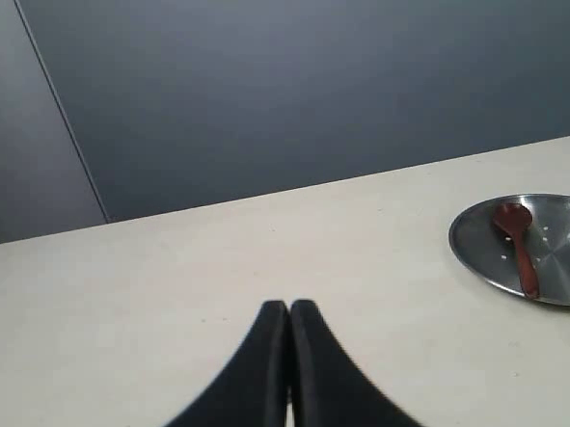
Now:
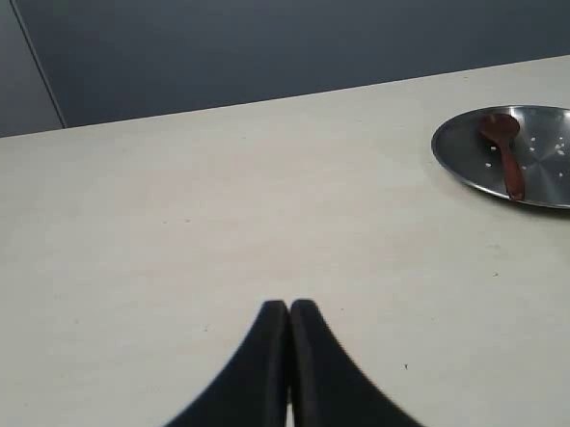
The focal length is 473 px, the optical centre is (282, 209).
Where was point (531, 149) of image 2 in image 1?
[545, 240]
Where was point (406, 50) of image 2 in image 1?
[420, 130]
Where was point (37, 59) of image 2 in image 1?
[82, 157]
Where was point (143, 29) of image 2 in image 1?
[177, 126]
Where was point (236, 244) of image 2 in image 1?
hidden
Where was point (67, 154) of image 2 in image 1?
[112, 251]
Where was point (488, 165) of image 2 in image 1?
[504, 257]
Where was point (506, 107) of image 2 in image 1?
[518, 196]
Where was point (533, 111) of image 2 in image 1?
[544, 199]
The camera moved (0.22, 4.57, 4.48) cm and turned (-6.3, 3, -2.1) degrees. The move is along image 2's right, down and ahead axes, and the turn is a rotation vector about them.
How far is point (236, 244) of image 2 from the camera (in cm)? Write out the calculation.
Same point in image 1: hidden, so can't triangulate
Depth by eye ≈ 41.1 cm
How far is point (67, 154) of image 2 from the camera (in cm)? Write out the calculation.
Same point in image 1: (112, 251)
Lens distortion: small
Corrected for the turn = (112, 251) rotated by (6.3, -3, 2.1) degrees = (84, 192)
Parallax in y = 192 − 154 = 38 px
Pixels from centre = 192 − 209 = -17 px
Depth = (focal length × move down − pixels from centre × move ahead) / parallax = (473 × 4.57 − (-17) × 4.48) / 38 = (2161.61 − (-76.16)) / 38 = 2237.77 / 38 = 58.9 cm
